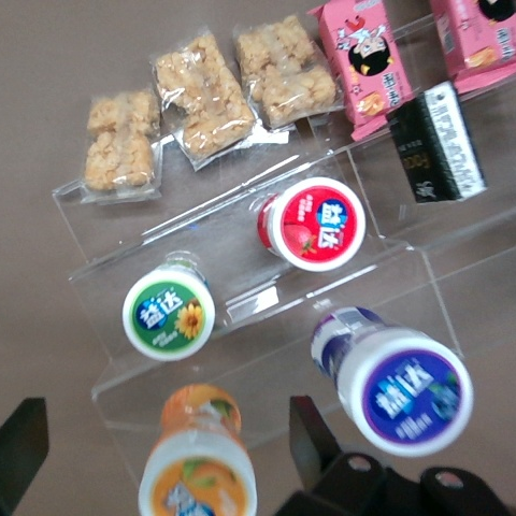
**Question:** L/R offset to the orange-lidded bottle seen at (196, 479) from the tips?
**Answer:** right by 0.9 centimetres

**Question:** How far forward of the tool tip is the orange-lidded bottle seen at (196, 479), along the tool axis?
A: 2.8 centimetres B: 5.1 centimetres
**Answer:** A

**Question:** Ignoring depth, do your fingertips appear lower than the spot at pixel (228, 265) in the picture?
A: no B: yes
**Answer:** B

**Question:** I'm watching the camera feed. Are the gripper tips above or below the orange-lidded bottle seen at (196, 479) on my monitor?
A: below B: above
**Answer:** B

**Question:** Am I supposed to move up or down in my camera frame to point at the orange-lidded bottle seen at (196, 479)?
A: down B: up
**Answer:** A

